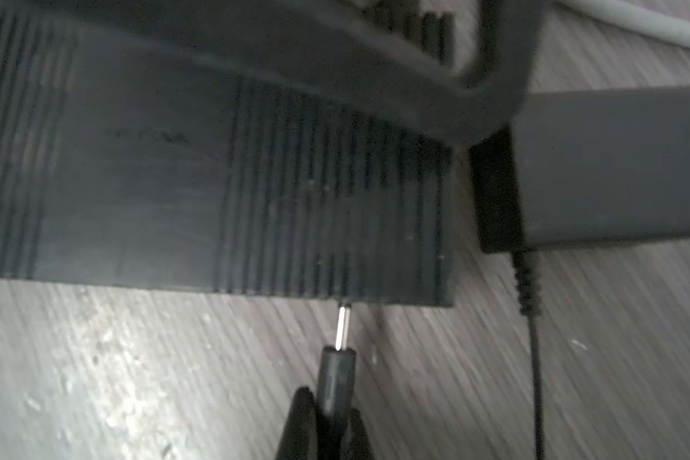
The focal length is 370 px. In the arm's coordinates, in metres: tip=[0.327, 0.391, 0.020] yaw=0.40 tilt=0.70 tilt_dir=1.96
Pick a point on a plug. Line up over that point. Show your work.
Plug: at (597, 167)
Spot straight below the gripper: (342, 421)
Offset right in the picture: about 0.059 m
Offset up in the picture: about 0.057 m
Picture right, in the arm's axes = (cos(yaw), sin(yaw)) = (cos(0.40), sin(0.40)) = (0.921, 0.389)
Picture up, in the arm's axes = (-sin(yaw), cos(yaw)) = (-0.389, 0.921)
Move = offset right * picture right + offset up * picture up = 0.059 * (0.921, 0.389) + 0.057 * (-0.389, 0.921) = (0.032, 0.075) m
Goal = tip + move = (0.327, 0.391) + (0.032, 0.075) = (0.359, 0.466) m
Distance to move = sqrt(0.032^2 + 0.075^2) = 0.082 m
Lined up before the move (within 0.02 m)? 0.082 >= 0.02, so no
